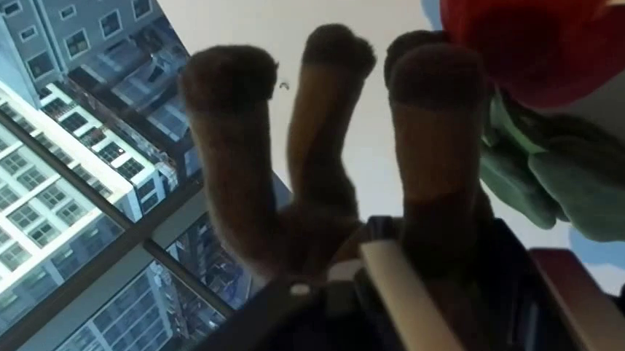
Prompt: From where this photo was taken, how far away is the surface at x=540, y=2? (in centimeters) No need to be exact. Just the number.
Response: 16

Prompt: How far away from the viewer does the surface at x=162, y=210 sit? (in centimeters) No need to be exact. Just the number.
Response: 156

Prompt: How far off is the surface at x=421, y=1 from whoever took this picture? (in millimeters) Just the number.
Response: 266

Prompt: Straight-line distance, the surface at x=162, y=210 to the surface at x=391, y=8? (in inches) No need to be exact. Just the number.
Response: 54

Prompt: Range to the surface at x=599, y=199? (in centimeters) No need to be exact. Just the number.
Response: 22

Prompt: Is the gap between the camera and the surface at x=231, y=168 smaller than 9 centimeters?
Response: No

